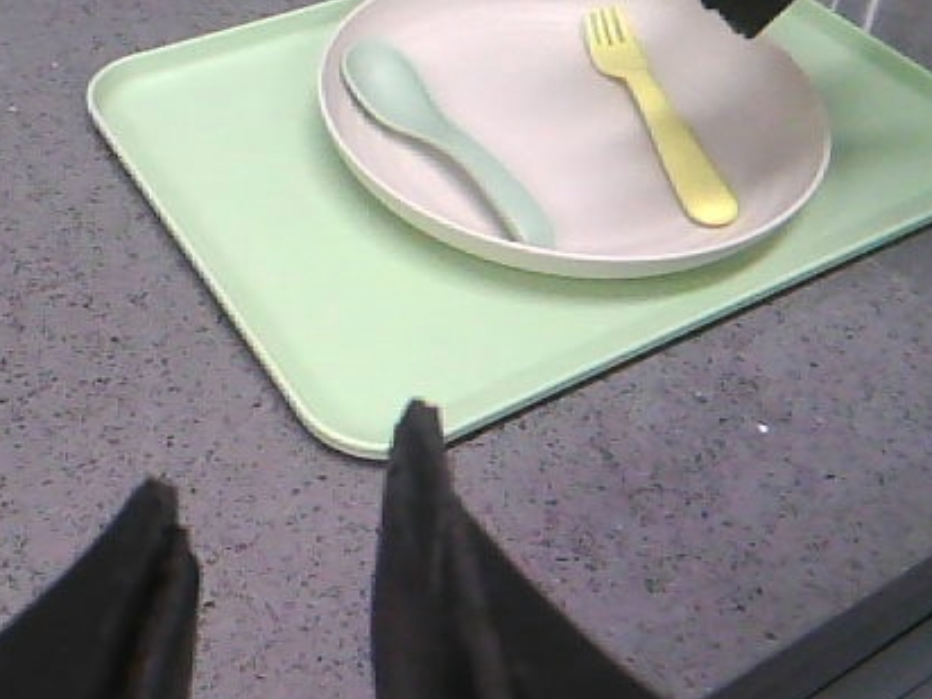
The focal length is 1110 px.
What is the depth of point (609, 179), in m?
0.50
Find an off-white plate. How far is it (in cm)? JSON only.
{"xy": [492, 35], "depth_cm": 57.4}
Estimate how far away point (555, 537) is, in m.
0.37
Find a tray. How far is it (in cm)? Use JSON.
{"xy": [360, 315], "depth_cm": 43.7}
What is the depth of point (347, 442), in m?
0.39
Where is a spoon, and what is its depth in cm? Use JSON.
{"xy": [381, 78], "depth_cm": 52.1}
